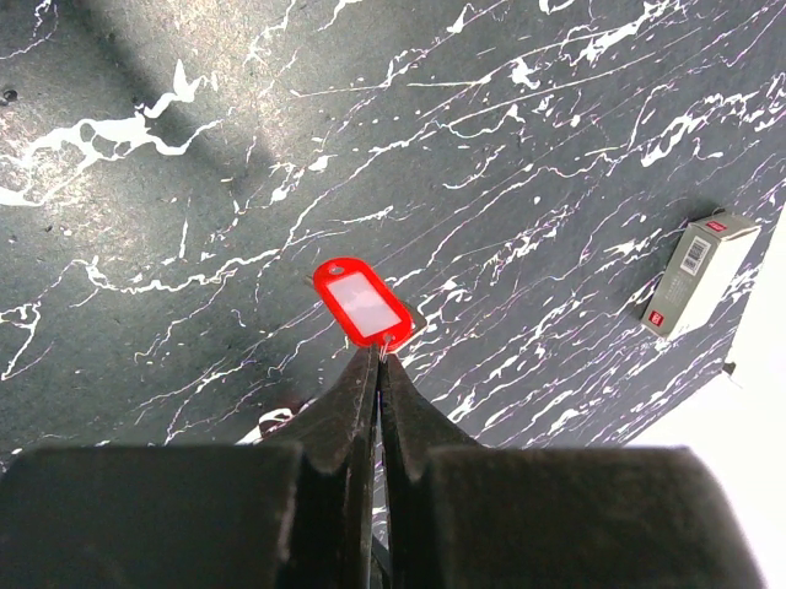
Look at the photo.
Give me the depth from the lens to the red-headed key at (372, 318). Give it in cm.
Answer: around 15 centimeters
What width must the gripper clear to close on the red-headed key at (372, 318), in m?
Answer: around 0.02 meters
